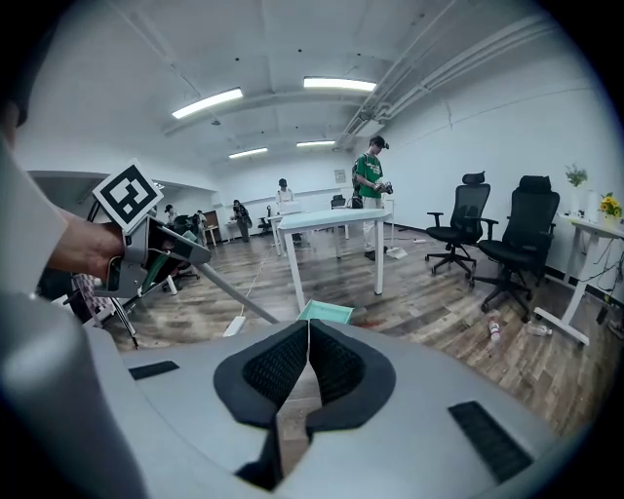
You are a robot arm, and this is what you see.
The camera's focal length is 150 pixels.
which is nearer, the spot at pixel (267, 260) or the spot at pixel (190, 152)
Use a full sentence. Of the spot at pixel (190, 152) and the spot at pixel (267, 260), the one nearer the lens is the spot at pixel (267, 260).
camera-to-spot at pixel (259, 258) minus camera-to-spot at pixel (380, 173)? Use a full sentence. Relative to the spot at pixel (380, 173), the spot at pixel (259, 258) is further back by 0.88 m.
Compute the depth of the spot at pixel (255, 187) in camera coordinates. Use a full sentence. Judging by eye, the spot at pixel (255, 187) is 5.05 m from the camera.
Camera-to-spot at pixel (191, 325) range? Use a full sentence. Judging by eye, the spot at pixel (191, 325) is 1.06 m from the camera.
